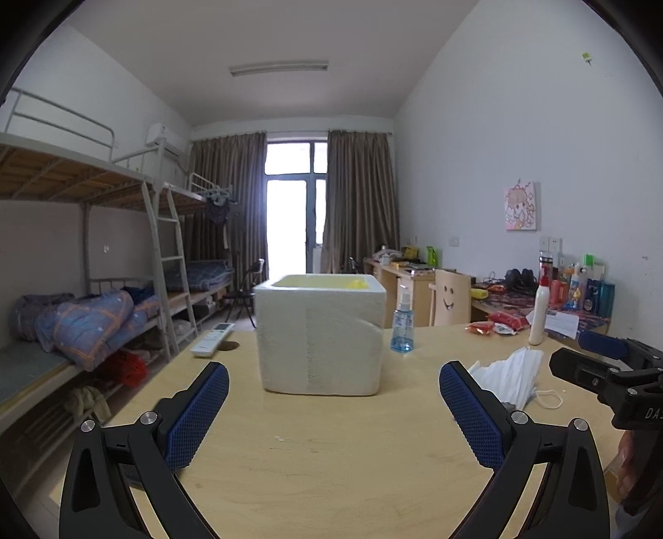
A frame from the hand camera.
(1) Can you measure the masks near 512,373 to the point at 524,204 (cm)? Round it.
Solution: 141 cm.
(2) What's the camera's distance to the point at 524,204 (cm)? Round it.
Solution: 118 cm.
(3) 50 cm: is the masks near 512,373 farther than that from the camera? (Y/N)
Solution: N.
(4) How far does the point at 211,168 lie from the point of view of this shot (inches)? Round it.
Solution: 133 in.
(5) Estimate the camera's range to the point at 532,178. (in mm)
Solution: 1064 mm.
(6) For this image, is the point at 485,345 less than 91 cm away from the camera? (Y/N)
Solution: Y.
